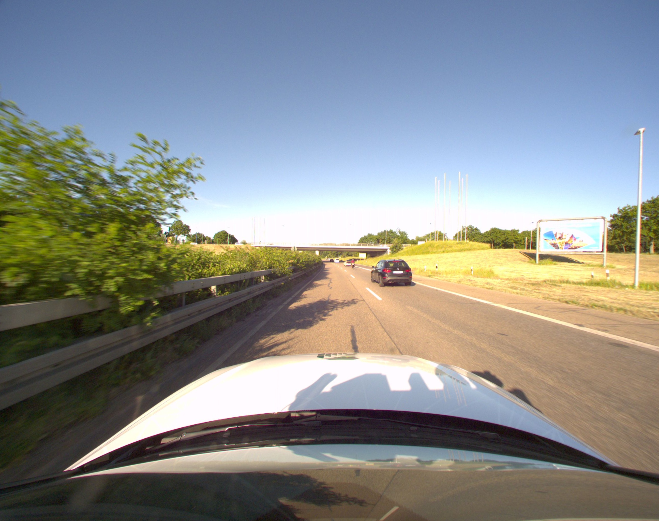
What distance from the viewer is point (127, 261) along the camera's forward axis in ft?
8.83

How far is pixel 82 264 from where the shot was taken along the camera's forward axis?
279 cm

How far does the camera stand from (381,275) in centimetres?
1327

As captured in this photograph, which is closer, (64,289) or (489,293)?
(64,289)

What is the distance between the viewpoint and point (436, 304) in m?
8.27

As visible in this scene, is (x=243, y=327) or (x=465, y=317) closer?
(x=243, y=327)

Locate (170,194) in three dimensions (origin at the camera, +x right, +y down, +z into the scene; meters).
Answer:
(-2.18, -0.84, 3.29)

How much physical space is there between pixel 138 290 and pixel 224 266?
12.1ft

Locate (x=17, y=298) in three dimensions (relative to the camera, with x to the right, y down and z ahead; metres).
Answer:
(-2.98, 0.37, 2.33)

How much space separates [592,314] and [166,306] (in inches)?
393

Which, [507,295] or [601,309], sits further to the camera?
[507,295]

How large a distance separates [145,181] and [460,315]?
731cm

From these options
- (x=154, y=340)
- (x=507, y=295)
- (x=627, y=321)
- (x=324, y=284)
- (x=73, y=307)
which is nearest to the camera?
(x=73, y=307)

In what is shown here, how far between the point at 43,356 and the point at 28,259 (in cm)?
136

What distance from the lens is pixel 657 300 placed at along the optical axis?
9.91 meters

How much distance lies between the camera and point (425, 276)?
21100 mm

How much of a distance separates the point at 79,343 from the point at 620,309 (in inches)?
453

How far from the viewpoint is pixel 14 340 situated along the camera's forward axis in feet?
7.17

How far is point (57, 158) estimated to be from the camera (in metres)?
2.71

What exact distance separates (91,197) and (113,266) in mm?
803

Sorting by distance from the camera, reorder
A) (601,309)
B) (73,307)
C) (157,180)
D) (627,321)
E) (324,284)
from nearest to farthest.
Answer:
(73,307)
(157,180)
(627,321)
(601,309)
(324,284)

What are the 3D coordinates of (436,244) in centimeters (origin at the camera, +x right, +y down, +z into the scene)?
(2719, -388, 6529)

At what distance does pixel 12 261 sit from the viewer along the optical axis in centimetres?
216
